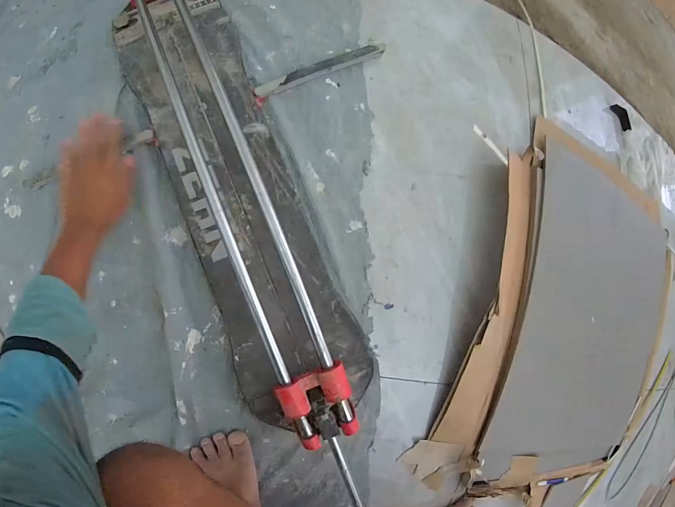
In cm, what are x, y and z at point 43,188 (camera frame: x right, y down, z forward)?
(-45.8, -11.7, 41.1)

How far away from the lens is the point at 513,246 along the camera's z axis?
22.16 inches

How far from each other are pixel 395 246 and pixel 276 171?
0.21 meters

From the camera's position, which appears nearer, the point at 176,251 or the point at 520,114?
the point at 176,251

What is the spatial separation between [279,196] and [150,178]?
19.0 centimetres

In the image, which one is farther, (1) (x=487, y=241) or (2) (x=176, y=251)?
(1) (x=487, y=241)

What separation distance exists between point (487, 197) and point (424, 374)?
31.6 centimetres

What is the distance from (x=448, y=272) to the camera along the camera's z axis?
21.79 inches

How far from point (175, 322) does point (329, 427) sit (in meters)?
0.25

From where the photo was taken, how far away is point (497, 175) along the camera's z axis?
1.896ft

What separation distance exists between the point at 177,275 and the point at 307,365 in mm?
220

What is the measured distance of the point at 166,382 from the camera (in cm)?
45.6

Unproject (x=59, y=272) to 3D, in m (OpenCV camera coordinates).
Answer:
(-0.299, 0.017, 0.297)

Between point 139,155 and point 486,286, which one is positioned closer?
point 139,155

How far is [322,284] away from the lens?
476 millimetres

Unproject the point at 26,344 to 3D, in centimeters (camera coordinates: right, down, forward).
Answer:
(-26.3, 7.6, 20.8)

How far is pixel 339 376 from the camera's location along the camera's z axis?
16.07 inches

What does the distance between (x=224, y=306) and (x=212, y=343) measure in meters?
0.06

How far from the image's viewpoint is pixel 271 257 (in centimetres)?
46.3

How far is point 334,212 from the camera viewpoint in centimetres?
51.1

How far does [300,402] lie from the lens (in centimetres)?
40.3
